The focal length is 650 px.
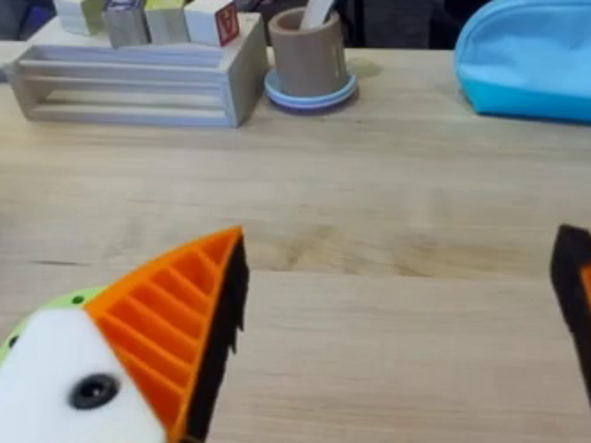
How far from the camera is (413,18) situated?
9.132 ft

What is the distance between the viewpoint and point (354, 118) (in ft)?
1.76

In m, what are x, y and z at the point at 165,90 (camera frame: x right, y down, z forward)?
(-0.105, -0.108, 0.557)

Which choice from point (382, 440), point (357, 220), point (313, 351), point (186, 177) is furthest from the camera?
point (186, 177)

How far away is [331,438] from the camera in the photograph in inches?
12.51

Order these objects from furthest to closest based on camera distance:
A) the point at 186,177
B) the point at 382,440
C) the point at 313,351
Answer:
1. the point at 186,177
2. the point at 313,351
3. the point at 382,440

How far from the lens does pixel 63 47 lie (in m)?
0.56

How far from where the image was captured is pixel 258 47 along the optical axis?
0.58 meters

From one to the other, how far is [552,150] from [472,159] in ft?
0.21

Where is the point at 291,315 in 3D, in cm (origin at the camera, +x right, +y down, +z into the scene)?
(-0.1, 5.4, 38.1)

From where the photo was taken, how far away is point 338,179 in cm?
47.6

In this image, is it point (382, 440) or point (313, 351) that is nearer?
point (382, 440)

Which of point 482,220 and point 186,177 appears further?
point 186,177

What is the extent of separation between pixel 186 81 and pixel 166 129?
0.138 ft

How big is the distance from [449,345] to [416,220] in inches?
4.20

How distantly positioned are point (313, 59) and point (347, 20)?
2.31 meters

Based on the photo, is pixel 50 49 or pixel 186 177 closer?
pixel 186 177

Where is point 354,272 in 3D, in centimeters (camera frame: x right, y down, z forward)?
(3.7, 3.1, 40.2)

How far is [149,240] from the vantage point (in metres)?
0.45

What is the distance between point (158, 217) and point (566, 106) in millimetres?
321

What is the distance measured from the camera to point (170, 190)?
1.595 feet

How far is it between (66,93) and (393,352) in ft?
1.24

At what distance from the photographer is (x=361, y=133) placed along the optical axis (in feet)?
1.71
